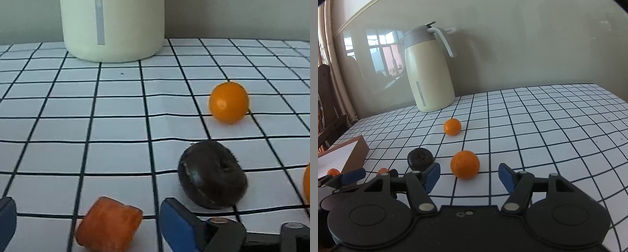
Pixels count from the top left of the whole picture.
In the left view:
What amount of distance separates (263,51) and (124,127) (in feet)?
0.93

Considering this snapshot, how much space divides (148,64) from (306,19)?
0.33 metres

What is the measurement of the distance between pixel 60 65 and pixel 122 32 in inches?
3.45

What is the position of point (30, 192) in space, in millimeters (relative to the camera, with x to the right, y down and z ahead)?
(-78, 43, 206)

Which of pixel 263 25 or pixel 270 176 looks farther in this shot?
pixel 263 25

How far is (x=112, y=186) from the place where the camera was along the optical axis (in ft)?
0.71

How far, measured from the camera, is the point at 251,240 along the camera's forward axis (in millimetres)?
93

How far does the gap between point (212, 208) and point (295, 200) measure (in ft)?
0.20

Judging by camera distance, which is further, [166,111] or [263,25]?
[263,25]

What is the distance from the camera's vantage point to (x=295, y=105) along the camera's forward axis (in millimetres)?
324

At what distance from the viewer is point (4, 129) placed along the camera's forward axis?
0.27 m

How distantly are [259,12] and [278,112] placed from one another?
0.936 feet

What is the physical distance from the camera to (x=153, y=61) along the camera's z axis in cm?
41.7

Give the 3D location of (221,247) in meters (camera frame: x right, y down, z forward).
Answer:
(0.019, 0.032, 0.087)

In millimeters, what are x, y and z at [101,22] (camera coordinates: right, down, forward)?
(-59, -118, 378)

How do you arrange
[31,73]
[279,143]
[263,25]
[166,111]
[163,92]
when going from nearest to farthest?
[279,143]
[166,111]
[163,92]
[31,73]
[263,25]

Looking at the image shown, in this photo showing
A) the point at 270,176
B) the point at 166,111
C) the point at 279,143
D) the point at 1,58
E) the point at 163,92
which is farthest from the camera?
the point at 1,58

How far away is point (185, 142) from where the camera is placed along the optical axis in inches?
10.39

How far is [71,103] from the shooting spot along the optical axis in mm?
317

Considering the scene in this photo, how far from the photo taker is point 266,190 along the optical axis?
0.705 ft

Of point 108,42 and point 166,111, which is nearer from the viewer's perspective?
point 166,111

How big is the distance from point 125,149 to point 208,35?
1.146ft

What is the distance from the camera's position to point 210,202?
7.36 inches
